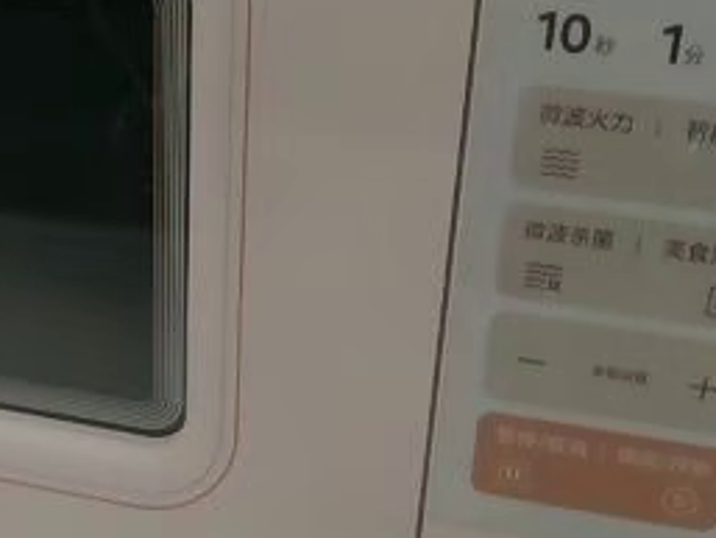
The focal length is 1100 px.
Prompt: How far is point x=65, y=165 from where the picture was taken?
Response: 268 millimeters

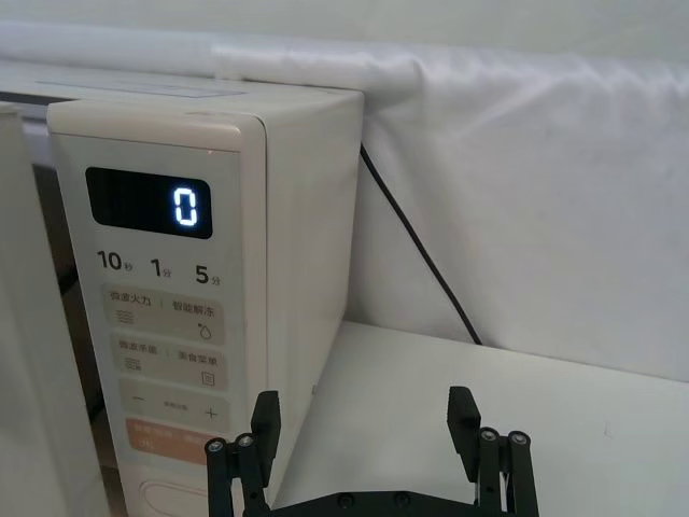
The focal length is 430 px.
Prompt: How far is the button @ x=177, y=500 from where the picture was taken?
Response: 238 millimeters

